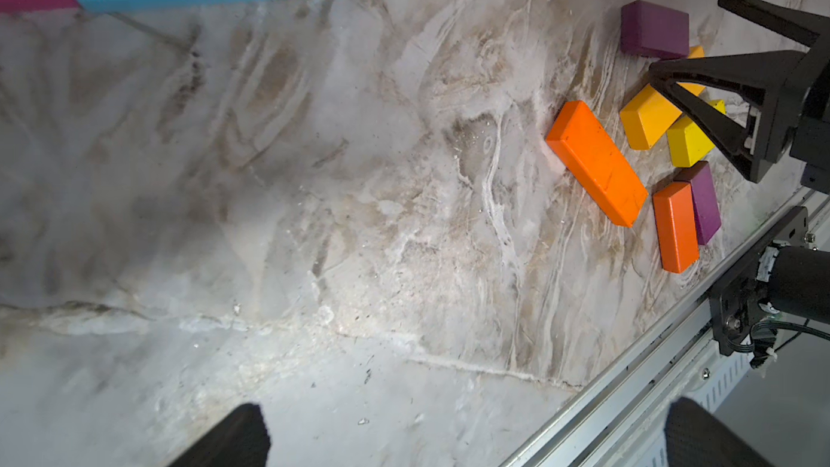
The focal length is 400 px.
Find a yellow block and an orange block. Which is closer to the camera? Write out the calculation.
Yellow block: at (690, 145), depth ≈ 30.5 cm
Orange block: at (578, 140), depth ≈ 24.0 cm
Comparison: 24.0 < 30.5
Closer: orange block
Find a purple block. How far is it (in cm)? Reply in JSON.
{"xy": [654, 27], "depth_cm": 27.0}
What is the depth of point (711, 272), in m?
0.367
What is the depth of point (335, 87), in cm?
17.6
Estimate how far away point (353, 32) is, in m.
0.178
